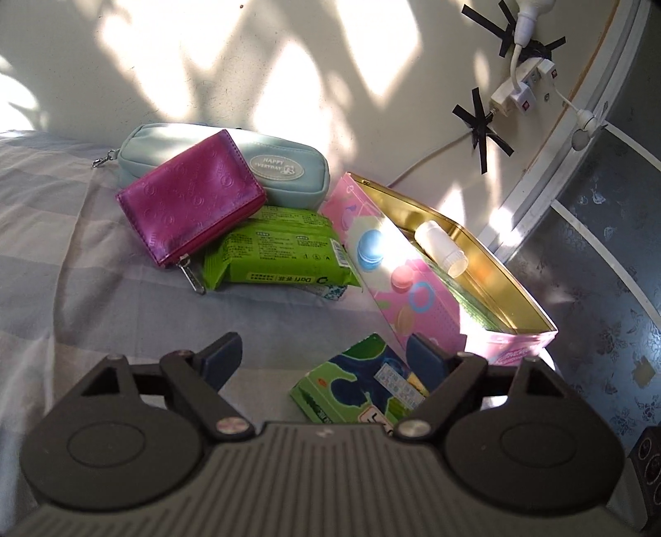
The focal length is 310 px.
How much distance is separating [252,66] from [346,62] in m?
0.128

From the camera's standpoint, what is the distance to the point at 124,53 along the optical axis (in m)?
0.241

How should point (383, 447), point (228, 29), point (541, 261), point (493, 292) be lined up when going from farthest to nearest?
point (541, 261), point (493, 292), point (228, 29), point (383, 447)

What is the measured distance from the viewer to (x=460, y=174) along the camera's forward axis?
569 millimetres

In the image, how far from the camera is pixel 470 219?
0.684 meters

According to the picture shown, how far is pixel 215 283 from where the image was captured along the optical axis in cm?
21.2

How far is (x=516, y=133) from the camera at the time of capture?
1.757 ft

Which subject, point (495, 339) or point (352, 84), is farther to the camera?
point (352, 84)

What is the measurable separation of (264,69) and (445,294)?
0.334m

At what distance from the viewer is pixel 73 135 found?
0.274 m

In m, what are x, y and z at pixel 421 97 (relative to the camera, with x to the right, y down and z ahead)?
(0.157, -0.270, 0.421)

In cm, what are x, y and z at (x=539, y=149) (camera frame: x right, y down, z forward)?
(55.0, -29.7, 59.7)

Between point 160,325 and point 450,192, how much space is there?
0.595 metres

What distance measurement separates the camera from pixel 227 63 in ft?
0.998

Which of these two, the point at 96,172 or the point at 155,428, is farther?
the point at 96,172

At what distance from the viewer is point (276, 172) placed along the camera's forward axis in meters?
0.288

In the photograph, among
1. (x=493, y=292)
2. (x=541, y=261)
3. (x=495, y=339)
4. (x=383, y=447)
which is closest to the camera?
(x=383, y=447)

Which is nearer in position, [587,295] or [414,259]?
[414,259]

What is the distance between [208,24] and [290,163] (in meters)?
0.209

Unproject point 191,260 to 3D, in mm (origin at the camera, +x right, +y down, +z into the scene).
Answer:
(-100, -4, 221)

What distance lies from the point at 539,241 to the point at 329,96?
0.625 meters

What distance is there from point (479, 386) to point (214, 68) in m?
0.400

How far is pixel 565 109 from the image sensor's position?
525mm
